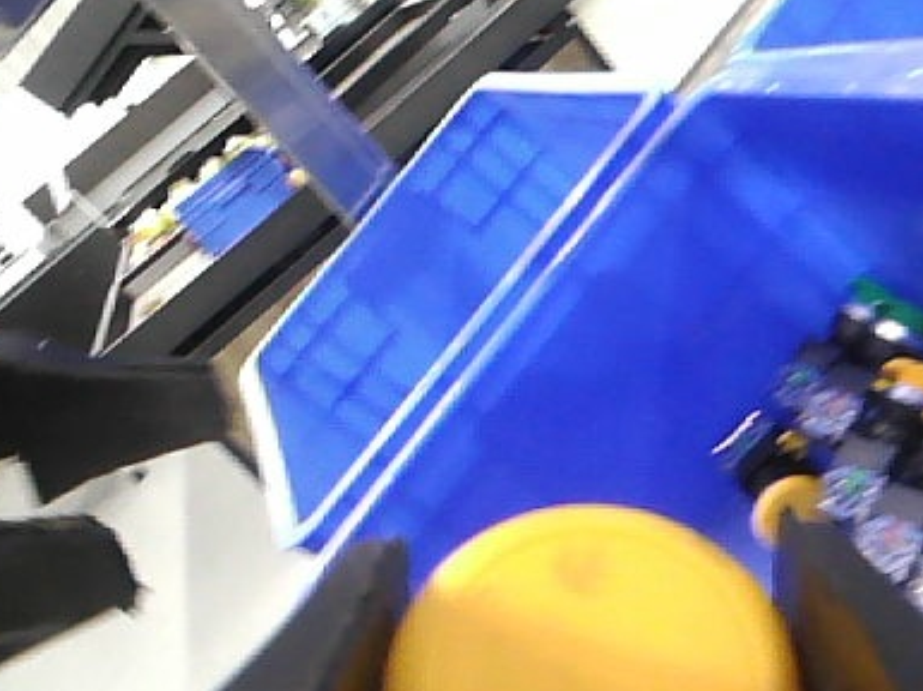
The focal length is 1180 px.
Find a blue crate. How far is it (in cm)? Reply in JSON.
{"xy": [368, 349], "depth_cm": 102.3}
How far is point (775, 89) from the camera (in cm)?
52.1
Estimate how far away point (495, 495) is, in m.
0.578
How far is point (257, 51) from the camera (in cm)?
100.1
